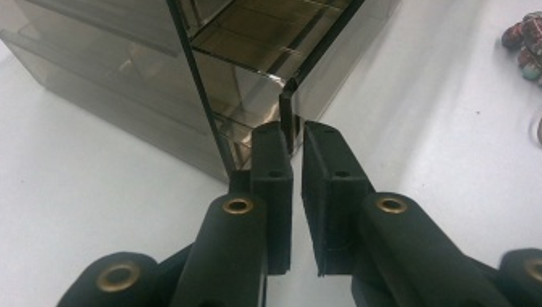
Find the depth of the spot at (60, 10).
Roughly 0.110 m.
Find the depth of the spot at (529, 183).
Roughly 0.140 m.
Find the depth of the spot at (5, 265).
Roughly 0.137 m.
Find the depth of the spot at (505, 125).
Roughly 0.157 m.
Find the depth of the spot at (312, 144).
Roughly 0.096 m.
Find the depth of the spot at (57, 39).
Roughly 0.129 m.
